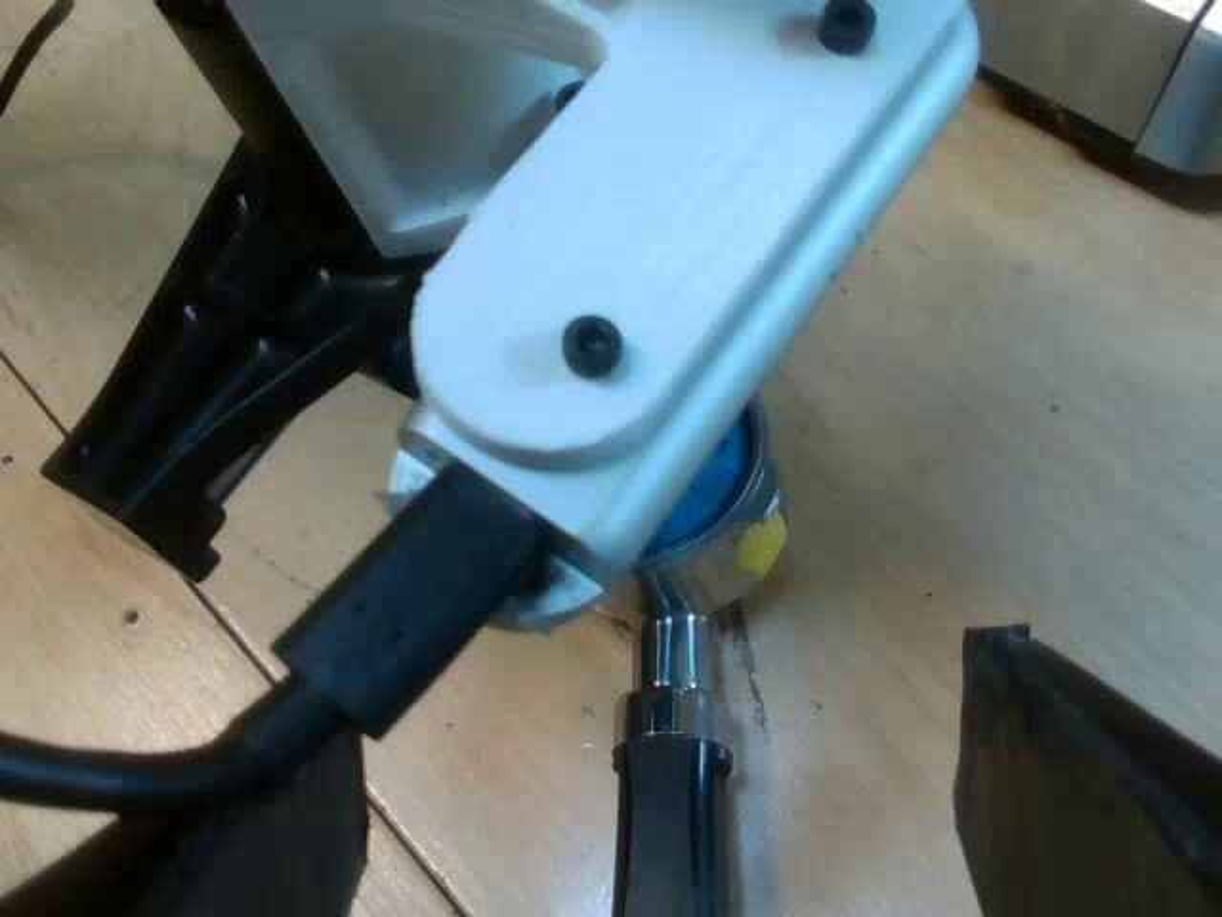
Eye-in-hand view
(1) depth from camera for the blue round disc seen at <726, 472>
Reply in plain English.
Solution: 24.3 cm or so.
